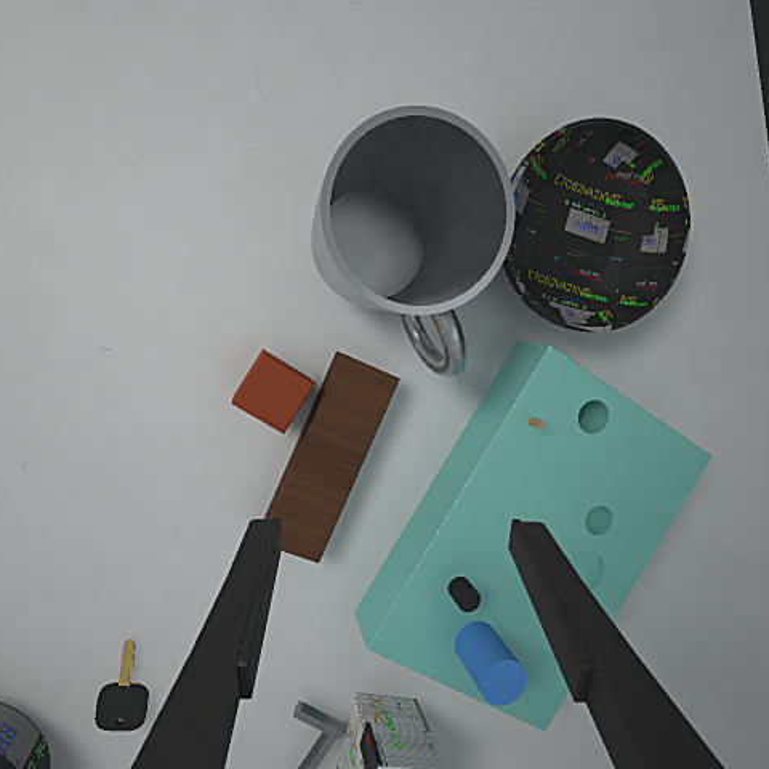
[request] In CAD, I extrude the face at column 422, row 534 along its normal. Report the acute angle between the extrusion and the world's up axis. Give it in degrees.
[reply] around 90°
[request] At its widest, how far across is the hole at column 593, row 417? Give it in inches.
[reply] around 0.7 inches
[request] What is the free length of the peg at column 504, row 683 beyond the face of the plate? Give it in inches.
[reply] around 1.3 inches
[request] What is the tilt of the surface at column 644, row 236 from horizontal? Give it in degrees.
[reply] around 44°
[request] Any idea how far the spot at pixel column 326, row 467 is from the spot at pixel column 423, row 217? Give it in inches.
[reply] around 5.7 inches
